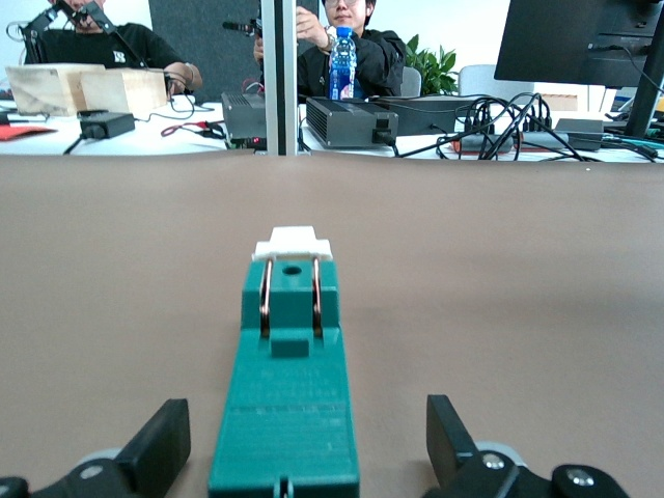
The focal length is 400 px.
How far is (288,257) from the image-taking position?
0.194 m

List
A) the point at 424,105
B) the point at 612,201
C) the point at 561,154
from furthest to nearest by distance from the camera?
1. the point at 424,105
2. the point at 561,154
3. the point at 612,201

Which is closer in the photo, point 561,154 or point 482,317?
point 482,317

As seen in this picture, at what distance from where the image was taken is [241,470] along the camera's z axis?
0.111 metres

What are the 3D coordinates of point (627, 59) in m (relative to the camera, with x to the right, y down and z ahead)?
(0.566, -0.376, 0.773)

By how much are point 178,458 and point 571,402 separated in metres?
0.162

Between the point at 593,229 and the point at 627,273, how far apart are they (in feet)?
0.273

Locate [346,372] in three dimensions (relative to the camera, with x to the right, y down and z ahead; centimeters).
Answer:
(0.4, 4.3, 14.4)

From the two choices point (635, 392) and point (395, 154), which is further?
point (395, 154)

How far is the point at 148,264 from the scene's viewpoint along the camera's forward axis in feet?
0.909

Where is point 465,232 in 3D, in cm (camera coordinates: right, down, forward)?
(11.1, -1.8, 34.3)

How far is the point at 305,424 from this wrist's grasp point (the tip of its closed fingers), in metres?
0.041

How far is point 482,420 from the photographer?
6.47 inches

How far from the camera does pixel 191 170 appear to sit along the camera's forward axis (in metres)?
0.489

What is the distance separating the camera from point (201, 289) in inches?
9.78

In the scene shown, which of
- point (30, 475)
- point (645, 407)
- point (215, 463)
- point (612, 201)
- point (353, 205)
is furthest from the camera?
point (612, 201)

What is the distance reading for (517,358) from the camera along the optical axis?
0.200m

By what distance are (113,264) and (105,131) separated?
0.495 m

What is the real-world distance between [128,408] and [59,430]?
0.079ft

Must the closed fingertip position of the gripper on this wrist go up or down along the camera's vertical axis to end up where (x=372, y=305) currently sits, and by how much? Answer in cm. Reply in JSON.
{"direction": "up", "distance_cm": 3.1}

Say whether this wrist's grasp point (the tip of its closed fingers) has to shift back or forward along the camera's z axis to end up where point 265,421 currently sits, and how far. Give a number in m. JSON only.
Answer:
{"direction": "back", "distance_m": 0.040}

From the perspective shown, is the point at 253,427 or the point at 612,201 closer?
the point at 253,427

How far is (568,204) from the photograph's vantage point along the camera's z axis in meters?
0.417

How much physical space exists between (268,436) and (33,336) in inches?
6.25

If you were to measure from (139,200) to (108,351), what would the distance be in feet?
0.759

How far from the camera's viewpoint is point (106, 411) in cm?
16.3

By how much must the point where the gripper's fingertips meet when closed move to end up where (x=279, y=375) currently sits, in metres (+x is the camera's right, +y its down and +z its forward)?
(-0.009, -0.019, -0.022)
